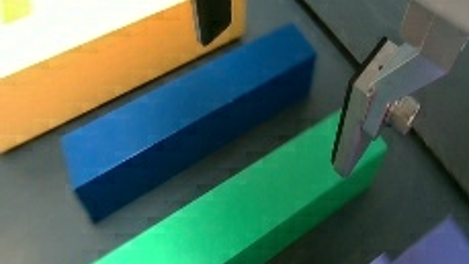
Prompt: Give an estimate of the overall length of the blue slab at pixel (123, 154). In metres, please.
Response: 0.196

